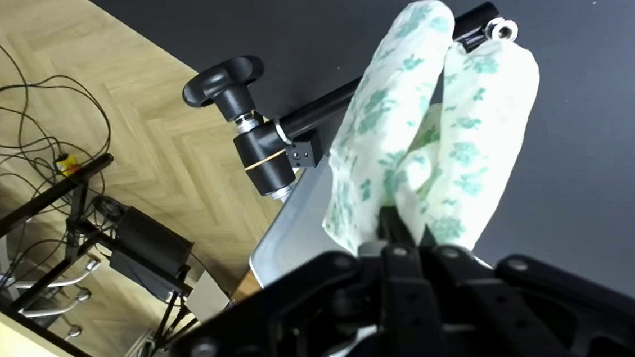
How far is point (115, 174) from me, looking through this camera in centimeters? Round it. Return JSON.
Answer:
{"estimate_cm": 199}
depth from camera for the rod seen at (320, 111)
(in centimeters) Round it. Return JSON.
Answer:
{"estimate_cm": 35}
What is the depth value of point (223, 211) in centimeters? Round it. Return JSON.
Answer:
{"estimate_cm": 189}
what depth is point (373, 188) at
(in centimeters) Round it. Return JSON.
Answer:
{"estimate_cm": 17}
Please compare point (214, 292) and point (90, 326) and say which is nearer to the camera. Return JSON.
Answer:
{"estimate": "point (214, 292)"}
